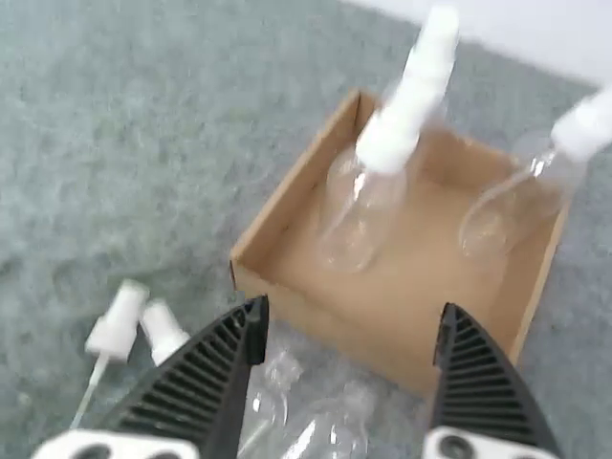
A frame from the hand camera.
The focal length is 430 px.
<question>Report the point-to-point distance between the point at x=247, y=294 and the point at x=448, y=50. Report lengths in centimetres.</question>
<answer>17.0 centimeters.</answer>
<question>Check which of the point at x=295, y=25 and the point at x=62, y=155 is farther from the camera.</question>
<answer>The point at x=295, y=25.</answer>
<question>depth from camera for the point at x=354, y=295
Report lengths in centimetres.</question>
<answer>27.3 centimeters.</answer>
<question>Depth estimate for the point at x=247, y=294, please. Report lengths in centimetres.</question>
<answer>26.0 centimeters.</answer>
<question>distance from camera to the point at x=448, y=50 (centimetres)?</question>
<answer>20.1 centimeters.</answer>
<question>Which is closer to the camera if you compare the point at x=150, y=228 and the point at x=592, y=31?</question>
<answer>The point at x=150, y=228.</answer>
